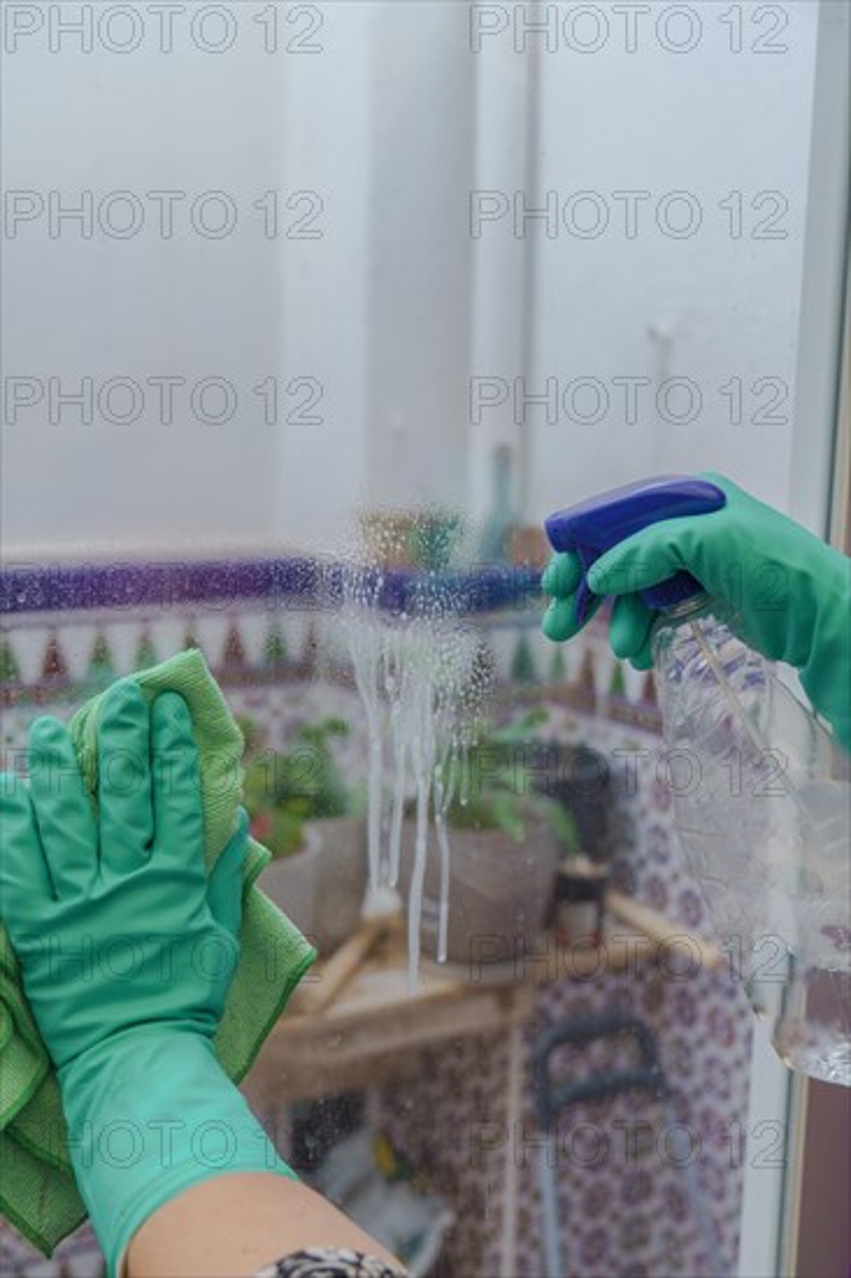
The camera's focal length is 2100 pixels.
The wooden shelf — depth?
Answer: 2.6 m
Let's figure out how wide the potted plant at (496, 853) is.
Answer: 0.2 m
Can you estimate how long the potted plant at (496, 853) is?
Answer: 0.3 m
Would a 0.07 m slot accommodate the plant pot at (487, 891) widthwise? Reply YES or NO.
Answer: NO
